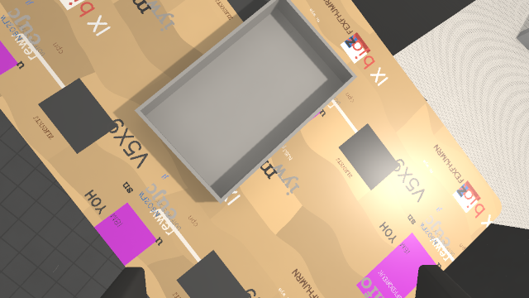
Operator: The tray near x=247, y=96 — how far ahead of the fingertips along the approach axis? No need to be exact. Don't use digits.
Robot: twelve inches
Operator: Could you estimate how far pixel x=117, y=101 is from the fingertips of the gripper? No need to be exact. Don't use digits.
Robot: fourteen inches
Operator: How deep is pixel x=397, y=250 relative to the fingertips, in the gripper's pointing direction? No need to be exact. Don't use digits.
Robot: eleven inches
Operator: What would it take, sideways and vertically, for the arm to point at the tray near x=247, y=96? No need to be exact. Don't use digits.
Robot: left: one inch / up: two inches
Operator: Robot, how far are your fingertips from pixel x=307, y=173? No need to be exact. Don't use digits.
Robot: twelve inches
Operator: Do I correct left or right to get aligned with pixel x=397, y=250?
Robot: right
